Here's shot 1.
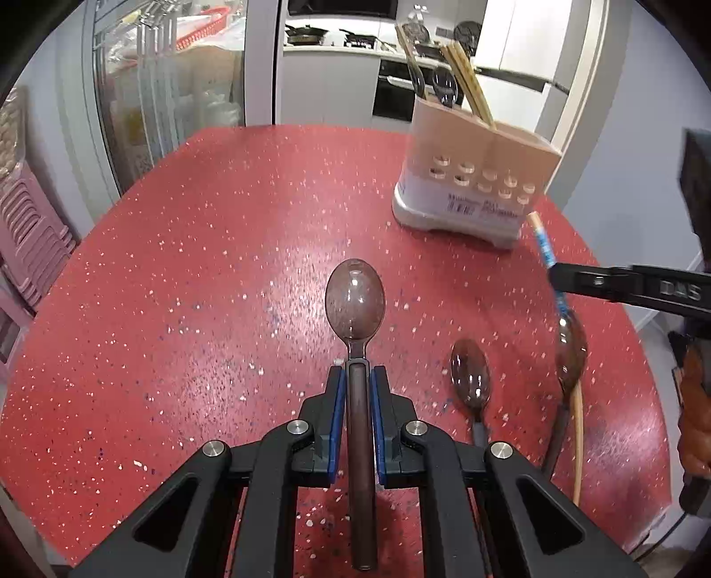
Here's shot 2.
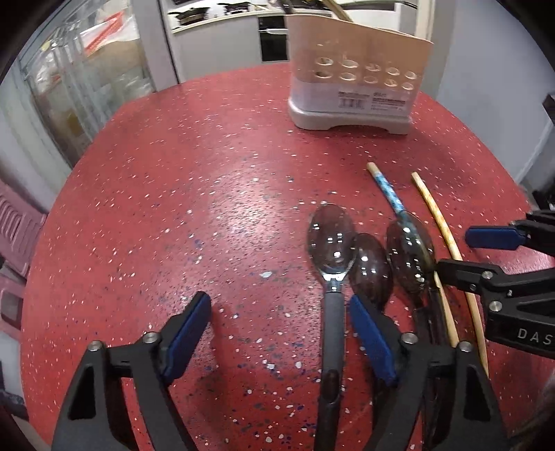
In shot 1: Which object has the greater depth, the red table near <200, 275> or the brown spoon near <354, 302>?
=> the red table
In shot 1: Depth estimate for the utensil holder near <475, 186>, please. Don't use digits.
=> twenty-three centimetres
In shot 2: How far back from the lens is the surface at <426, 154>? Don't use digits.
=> nineteen centimetres
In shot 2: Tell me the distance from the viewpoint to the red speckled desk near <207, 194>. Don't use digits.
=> seventeen centimetres
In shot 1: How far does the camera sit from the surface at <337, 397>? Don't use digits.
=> ten centimetres
